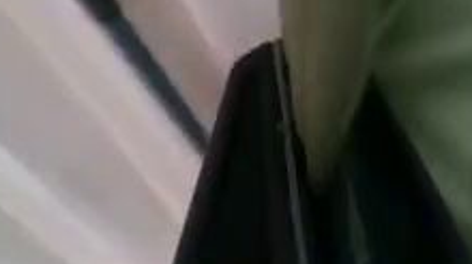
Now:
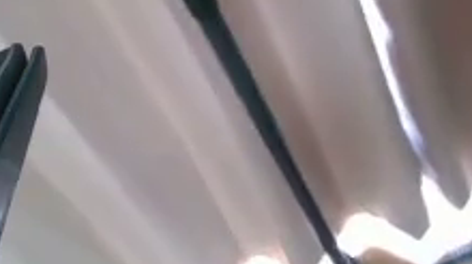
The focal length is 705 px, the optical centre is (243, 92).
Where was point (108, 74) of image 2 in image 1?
[20, 76]
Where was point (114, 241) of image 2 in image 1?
[48, 241]
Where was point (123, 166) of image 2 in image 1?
[48, 168]
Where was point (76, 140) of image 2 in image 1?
out of view
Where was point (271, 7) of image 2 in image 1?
out of view
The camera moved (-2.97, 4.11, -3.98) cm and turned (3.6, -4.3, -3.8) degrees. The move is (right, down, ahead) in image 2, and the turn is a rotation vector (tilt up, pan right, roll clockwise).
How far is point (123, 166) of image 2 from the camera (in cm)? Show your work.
In image 1: (48, 168)
Lens distortion: small
Corrected for the turn = (48, 168) rotated by (-3.6, 4.3, 3.8) degrees = (97, 200)
Shift in y = 200 - 166 = 34 px
Pixels from centre = 200 - 92 = 108 px
Depth = (focal length * move down - pixels from centre * move ahead) / shift = (705 * 4.11 - 108 * (-3.98)) / 34 = (2897.55 - (-429.84)) / 34 = 3327.39 / 34 = 97.9 cm
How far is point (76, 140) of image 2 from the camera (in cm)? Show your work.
In image 1: out of view, so can't triangulate
Depth ≈ 91.7 cm
